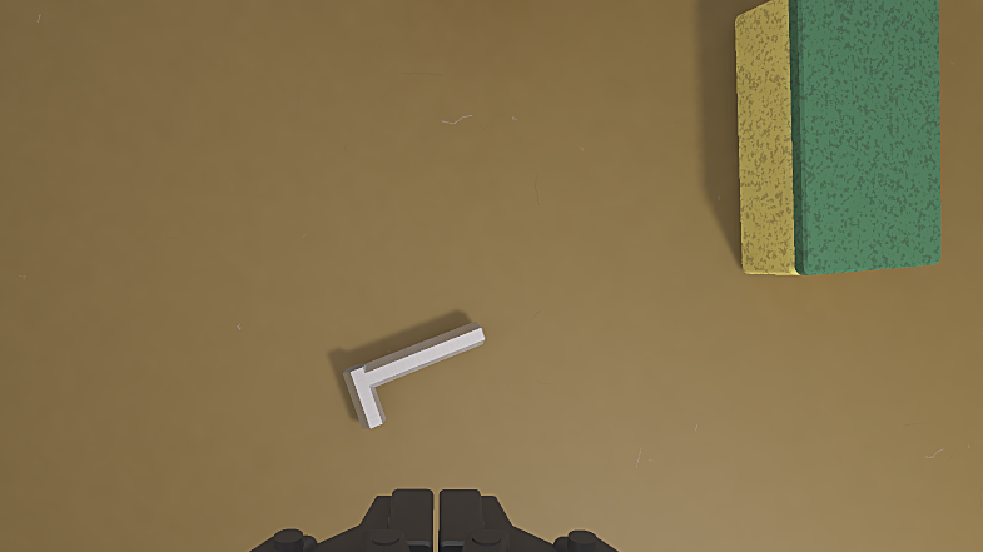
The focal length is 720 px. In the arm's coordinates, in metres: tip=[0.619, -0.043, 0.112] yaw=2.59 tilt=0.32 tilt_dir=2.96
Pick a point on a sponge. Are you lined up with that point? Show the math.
Sponge: at (839, 135)
Spot straight below the gripper: (344, 425)
Gap right in the picture: about 0.165 m
Gap up in the picture: about 0.098 m
Picture right, in the arm's axes = (cos(yaw), sin(yaw)) = (cos(2.59), sin(2.59)) = (-0.852, 0.524)
Picture up, in the arm's axes = (-sin(yaw), cos(yaw)) = (-0.524, -0.852)
Move = gap right * picture right + gap up * picture up = 0.165 * (-0.852, 0.524) + 0.098 * (-0.524, -0.852) = (-0.192, 0.003) m
Goal = tip + move = (0.619, -0.043) + (-0.192, 0.003) = (0.427, -0.040) m
Length of the move = sqrt((-0.192)^2 + 0.003^2) = 0.192 m
Lined up (within 0.02 m)? 0.192 >= 0.02, so no
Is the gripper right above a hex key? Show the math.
Hex key: at (402, 366)
Spot straight below the gripper: (344, 425)
Gap right in the picture: about 0.017 m
Gap up in the picture: about 0.020 m
Picture right, in the arm's axes = (cos(yaw), sin(yaw)) = (cos(2.59), sin(2.59)) = (-0.852, 0.524)
Picture up, in the arm's axes = (-sin(yaw), cos(yaw)) = (-0.524, -0.852)
Move = gap right * picture right + gap up * picture up = 0.017 * (-0.852, 0.524) + 0.020 * (-0.524, -0.852) = (-0.025, -0.008) m
Goal = tip + move = (0.619, -0.043) + (-0.025, -0.008) = (0.594, -0.051) m
Length of the move = sqrt((-0.025)^2 + (-0.008)^2) = 0.026 m
Lined up (within 0.02 m)? 0.026 >= 0.02, so no
